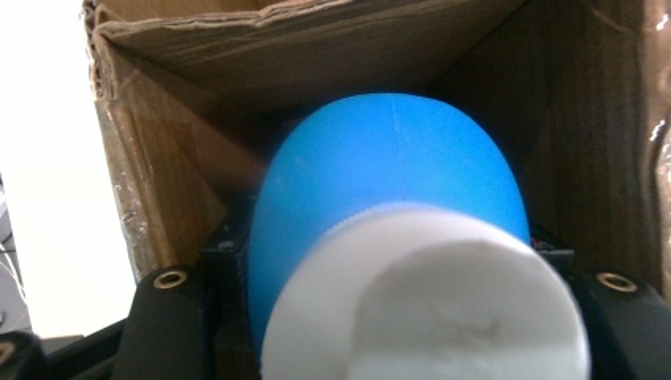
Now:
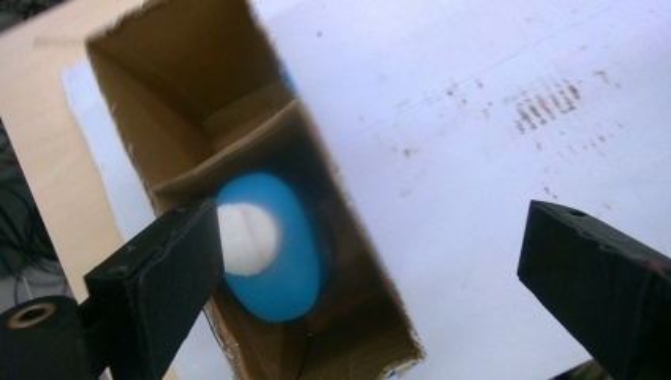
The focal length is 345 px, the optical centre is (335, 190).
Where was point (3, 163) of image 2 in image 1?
out of view
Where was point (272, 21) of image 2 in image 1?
out of view
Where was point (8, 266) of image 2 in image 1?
out of view
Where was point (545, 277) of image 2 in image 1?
on the gripper
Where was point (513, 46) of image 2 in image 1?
out of view
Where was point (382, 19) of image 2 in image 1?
out of view
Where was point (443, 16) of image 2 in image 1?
out of view
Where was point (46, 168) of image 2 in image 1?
out of view
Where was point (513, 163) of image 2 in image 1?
out of view
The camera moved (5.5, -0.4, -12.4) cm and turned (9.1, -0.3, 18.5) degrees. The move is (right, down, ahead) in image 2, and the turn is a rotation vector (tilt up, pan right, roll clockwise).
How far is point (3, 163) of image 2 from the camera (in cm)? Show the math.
In image 1: out of view, so can't triangulate
Depth by eye ≈ 102.8 cm
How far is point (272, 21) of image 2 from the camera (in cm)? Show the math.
In image 1: out of view, so can't triangulate
Depth by eye ≈ 36.7 cm
